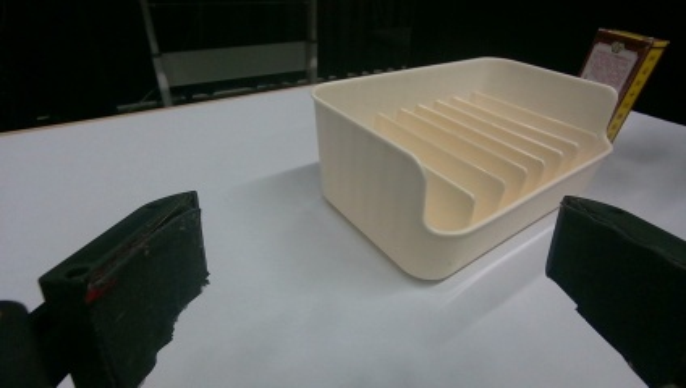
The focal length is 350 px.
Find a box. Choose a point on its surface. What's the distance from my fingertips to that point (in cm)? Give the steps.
Where the fingertips would meet: at (372, 217), depth ≈ 11.4 cm
Box: at (623, 73), depth ≈ 34.6 cm
Ahead = object depth - fingertip depth = 34.6 - 11.4 = 23.2 cm
Right of the fingertips ≈ 26.9 cm
Down from the fingertips ≈ -12.8 cm
Total distance = √(ahead² + right² + down²) = √(23.2² + 26.9² + (-12.8)²) = 37.8 cm
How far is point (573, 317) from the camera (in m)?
0.215
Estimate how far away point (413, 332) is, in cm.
20.2
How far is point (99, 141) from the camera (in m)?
0.368
